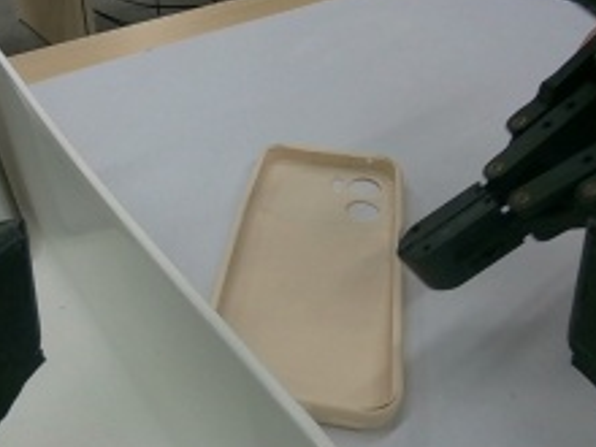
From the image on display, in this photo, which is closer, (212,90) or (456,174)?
(456,174)

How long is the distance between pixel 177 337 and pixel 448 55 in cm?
39.7

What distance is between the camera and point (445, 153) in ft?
1.249

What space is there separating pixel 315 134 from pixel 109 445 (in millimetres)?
237

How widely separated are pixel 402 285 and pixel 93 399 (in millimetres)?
150

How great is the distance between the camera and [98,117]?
380 millimetres

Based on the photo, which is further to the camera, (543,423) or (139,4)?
(139,4)

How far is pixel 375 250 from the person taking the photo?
30.7 centimetres

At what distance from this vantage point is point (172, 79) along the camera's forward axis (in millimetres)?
426

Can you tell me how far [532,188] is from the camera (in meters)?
0.211

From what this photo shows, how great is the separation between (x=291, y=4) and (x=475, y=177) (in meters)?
0.333

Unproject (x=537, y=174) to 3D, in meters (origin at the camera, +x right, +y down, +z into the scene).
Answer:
(0.089, -0.018, 0.225)

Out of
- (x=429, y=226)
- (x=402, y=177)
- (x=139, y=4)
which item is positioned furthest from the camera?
(x=139, y=4)

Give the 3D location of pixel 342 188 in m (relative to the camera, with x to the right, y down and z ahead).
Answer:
(0.025, -0.021, 0.344)

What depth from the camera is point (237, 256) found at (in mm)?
294

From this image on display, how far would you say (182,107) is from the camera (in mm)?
398

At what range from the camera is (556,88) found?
22.9 cm

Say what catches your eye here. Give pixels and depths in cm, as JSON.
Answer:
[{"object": "white bin", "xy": [131, 323], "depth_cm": 20.0}, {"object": "beige phone case", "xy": [321, 269], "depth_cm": 29.3}]
